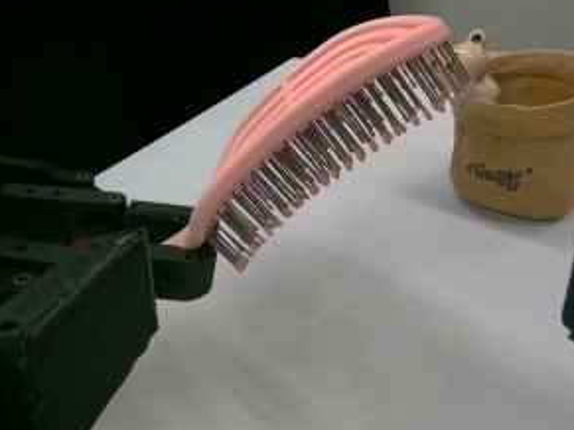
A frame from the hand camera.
Relative to the camera, is the point at <77, 358> nearer than the point at <565, 346>?
Options: Yes | No
Answer:
Yes
Depth to the point at <509, 290>, please.
Options: 0.36m | 0.22m
Answer:
0.22m
What is the true 3D distance from the point at <450, 265> to the point at <488, 271>?
Options: 0.04m | 0.02m
Answer:
0.02m
Depth estimate for the point at <450, 265>, please.
Options: 0.11m | 0.53m | 0.24m
Answer:
0.24m
How much distance separates the camera from the point at <338, 188>?
Options: 0.34m | 0.60m
Answer:
0.34m
